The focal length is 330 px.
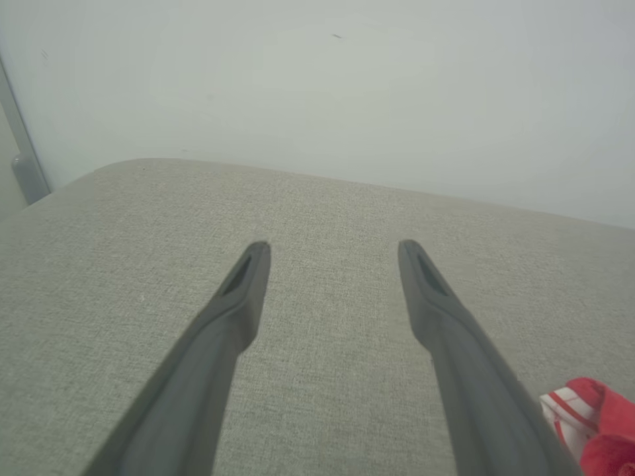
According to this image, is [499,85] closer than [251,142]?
Yes

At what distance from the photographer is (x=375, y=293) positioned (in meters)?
0.26

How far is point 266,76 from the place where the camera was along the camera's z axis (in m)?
0.54

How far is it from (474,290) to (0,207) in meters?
0.91

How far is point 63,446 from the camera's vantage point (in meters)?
0.17

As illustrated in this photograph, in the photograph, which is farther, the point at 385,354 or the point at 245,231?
the point at 245,231

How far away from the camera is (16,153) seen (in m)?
0.70

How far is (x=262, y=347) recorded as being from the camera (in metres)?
0.21

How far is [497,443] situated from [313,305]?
19.7 cm

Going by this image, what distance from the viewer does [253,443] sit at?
171mm

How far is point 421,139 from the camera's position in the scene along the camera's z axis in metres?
0.55

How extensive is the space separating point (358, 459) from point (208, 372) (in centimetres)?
13.9

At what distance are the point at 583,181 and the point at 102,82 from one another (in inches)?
35.13

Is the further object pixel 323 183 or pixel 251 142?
pixel 251 142

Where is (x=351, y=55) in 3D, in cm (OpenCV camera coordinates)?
(5.3, -28.7, 49.7)

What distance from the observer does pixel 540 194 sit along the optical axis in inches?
22.00

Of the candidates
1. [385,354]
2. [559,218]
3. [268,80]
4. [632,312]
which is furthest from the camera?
[268,80]

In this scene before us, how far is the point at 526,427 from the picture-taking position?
51 mm

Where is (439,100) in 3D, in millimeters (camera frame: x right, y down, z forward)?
(198, -225, 506)

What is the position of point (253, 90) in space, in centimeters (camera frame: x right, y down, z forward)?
(-11.0, -25.5, 56.1)

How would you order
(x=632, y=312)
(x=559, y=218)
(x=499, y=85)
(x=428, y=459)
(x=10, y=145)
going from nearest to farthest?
(x=428, y=459)
(x=632, y=312)
(x=559, y=218)
(x=499, y=85)
(x=10, y=145)

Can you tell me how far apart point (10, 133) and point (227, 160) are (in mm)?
456

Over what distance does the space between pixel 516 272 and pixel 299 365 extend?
22.0cm
